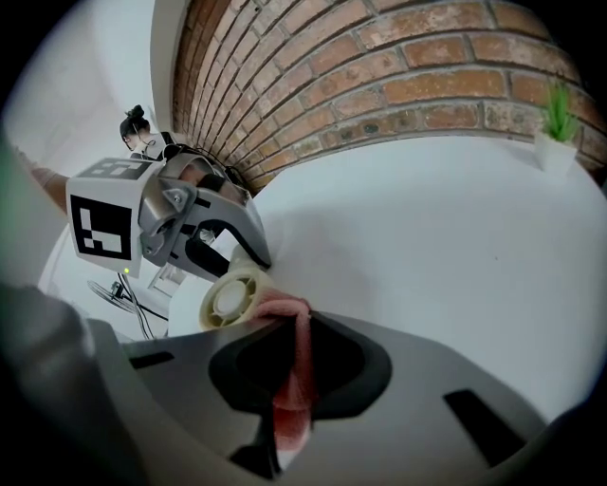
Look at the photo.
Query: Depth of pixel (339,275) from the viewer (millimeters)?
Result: It's roughly 127 mm from the lens.
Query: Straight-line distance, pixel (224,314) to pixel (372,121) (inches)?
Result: Roughly 15.8 in.
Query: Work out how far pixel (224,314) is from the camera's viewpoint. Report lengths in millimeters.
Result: Somewhere near 92 mm.
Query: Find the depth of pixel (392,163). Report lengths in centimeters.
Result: Maybe 19.7 cm.
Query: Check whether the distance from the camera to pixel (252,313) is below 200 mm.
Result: yes
